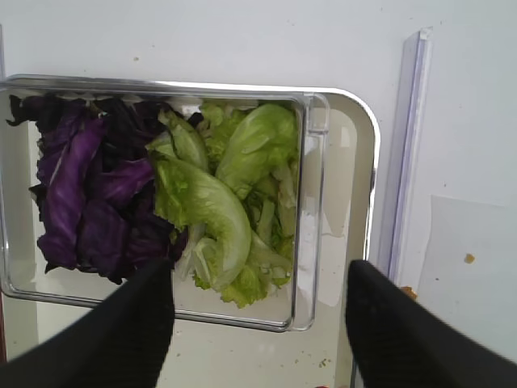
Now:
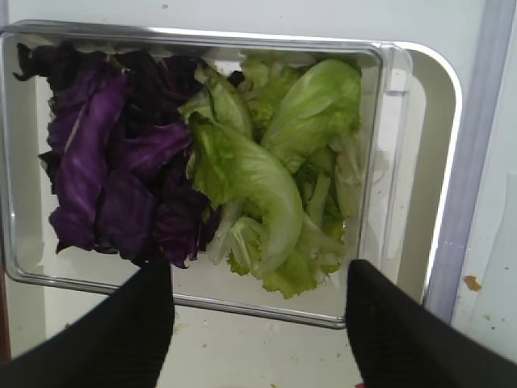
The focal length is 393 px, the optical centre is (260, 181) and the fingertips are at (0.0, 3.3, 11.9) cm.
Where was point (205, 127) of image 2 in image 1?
[162, 162]
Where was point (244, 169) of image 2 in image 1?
[200, 196]
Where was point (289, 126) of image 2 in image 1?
[235, 160]
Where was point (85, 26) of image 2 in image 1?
[68, 79]
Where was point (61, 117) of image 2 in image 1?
[47, 155]
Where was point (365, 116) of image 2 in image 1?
[298, 150]
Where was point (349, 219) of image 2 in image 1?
[292, 238]
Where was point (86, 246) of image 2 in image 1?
[69, 265]
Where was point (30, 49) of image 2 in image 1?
[20, 99]
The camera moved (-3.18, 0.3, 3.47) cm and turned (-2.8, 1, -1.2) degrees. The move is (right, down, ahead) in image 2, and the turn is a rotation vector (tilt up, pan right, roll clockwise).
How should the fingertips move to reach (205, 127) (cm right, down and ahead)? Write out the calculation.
Match in image 1: (162, 162)
Lens distortion: small
Corrected for the turn = (162, 162) rotated by (2.8, -1, 1.2) degrees = (155, 140)
Parallax in x = 155 − 205 = -50 px
Pixels from centre = 155 − 260 = -105 px
Depth = (focal length × move right − pixels from centre × move ahead) / parallax = (393 × (-3.18) − (-105) × 3.47) / (-50) = (-1249.74 − (-364.35)) / (-50) = -885.39 / (-50) = 17.7 cm
Right of the camera = (x − centre x) × depth / focal length = (205 − 260) × 17.7 / 393 = -2.5 cm
Down from the camera = (y − centre y) × depth / focal length = (127 − 181) × 17.7 / 393 = -2.4 cm
Offset = (right, down, depth) − fingertips = (-2.5, -2.4, 17.7) − (0.0, 3.3, 11.9) = (-2.5, -5.7, 5.8) cm
Between the fingers? no
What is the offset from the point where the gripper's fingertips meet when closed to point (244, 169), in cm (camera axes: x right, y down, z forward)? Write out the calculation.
Match in image 1: (200, 196)
Lens distortion: small
Corrected for the turn = (200, 196) rotated by (2.8, -1, 1.2) degrees = (193, 175)
Parallax in x = 193 − 244 = -51 px
Pixels from centre = 193 − 260 = -67 px
Depth = (focal length × move right − pixels from centre × move ahead) / parallax = (393 × (-3.18) − (-67) × 3.47) / (-51) = (-1249.74 − (-232.49)) / (-51) = -1017.25 / (-51) = 19.9 cm
Right of the camera = (x − centre x) × depth / focal length = (244 − 260) × 19.9 / 393 = -0.8 cm
Down from the camera = (y − centre y) × depth / focal length = (169 − 181) × 19.9 / 393 = -0.6 cm
Offset = (right, down, depth) − fingertips = (-0.8, -0.6, 19.9) − (0.0, 3.3, 11.9) = (-0.8, -3.9, 8.0) cm
Between the fingers? no
